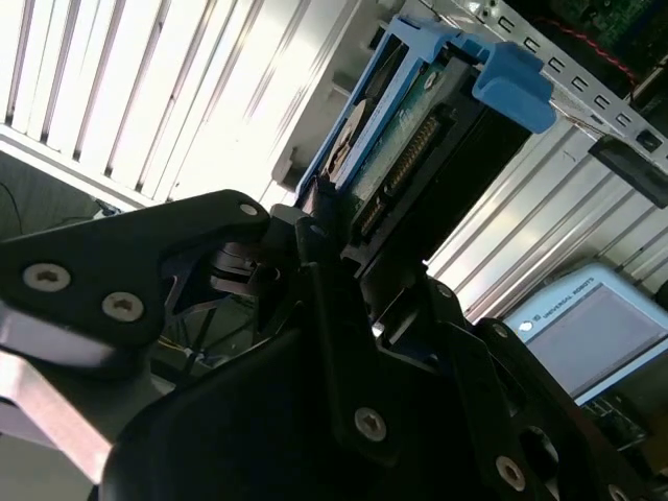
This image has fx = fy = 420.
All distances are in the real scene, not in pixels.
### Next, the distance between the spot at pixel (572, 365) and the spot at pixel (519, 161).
Taking depth into account, the spot at pixel (572, 365) and the spot at pixel (519, 161) are 13.2 in apart.

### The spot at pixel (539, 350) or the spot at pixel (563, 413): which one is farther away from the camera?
Between the spot at pixel (563, 413) and the spot at pixel (539, 350), the one that lies farther from the camera is the spot at pixel (539, 350).

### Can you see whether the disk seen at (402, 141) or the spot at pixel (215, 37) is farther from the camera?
Between the disk seen at (402, 141) and the spot at pixel (215, 37), the greater distance from the camera belongs to the spot at pixel (215, 37).

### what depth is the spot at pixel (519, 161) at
The range from the camera to the spot at pixel (519, 161) is 19.1 in.

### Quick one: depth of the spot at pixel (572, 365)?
Relative to the camera, the spot at pixel (572, 365) sits at a depth of 24.2 in.

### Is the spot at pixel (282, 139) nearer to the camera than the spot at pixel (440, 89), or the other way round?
Of the spot at pixel (440, 89) and the spot at pixel (282, 139), the shallower in depth is the spot at pixel (440, 89).

